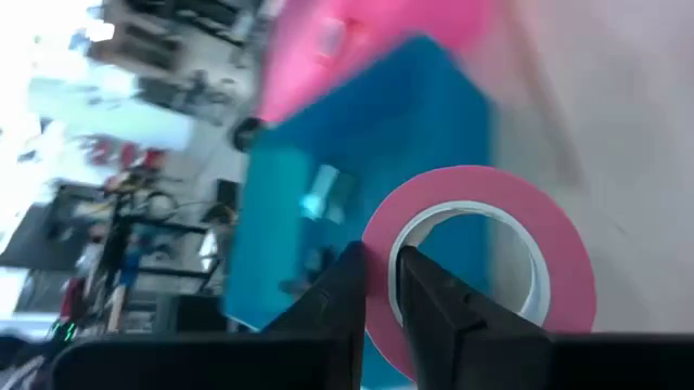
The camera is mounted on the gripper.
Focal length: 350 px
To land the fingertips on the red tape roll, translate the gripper 3.2 cm to the right, 2.2 cm up and 0.1 cm back.
